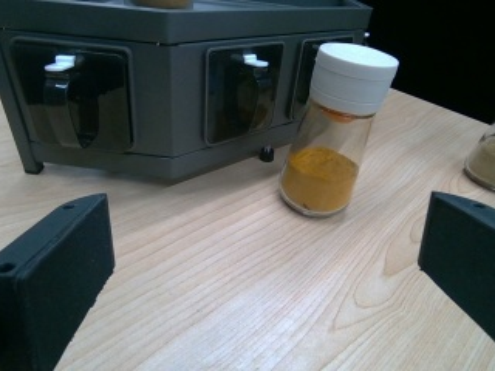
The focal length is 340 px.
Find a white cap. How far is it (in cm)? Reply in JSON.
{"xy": [355, 70], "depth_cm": 22.1}
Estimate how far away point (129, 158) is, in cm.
29.3
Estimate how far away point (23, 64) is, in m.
0.24
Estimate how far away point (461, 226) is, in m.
0.09
